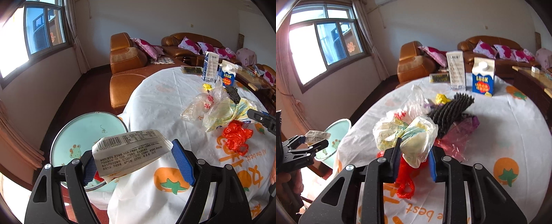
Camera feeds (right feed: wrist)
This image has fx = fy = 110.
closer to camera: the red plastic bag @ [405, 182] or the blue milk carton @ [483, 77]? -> the red plastic bag
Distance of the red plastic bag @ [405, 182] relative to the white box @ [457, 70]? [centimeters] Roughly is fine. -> 33cm
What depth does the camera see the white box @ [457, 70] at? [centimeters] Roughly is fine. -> 30cm
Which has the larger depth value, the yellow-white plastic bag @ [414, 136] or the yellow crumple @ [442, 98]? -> the yellow crumple
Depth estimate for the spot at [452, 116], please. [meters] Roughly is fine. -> 0.16m
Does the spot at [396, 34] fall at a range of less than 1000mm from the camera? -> no
